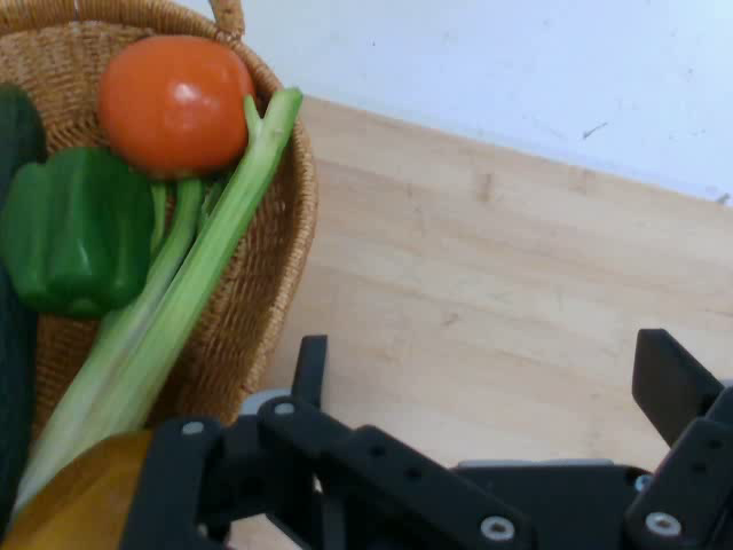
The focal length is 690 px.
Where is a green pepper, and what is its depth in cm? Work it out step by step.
Location: (77, 214)
Opposite edges: (77, 148), (77, 316)
Size in pixels = 316 - 148 = 168 px
Actual size: about 8.9 cm
Depth = focal length * actual size / size in pixels = 690 * 8.9 / 168 = 36.6 cm
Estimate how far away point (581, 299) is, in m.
0.438
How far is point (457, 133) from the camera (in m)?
0.477
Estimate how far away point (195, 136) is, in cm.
36.5
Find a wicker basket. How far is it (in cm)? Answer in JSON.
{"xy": [57, 42], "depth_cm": 39.8}
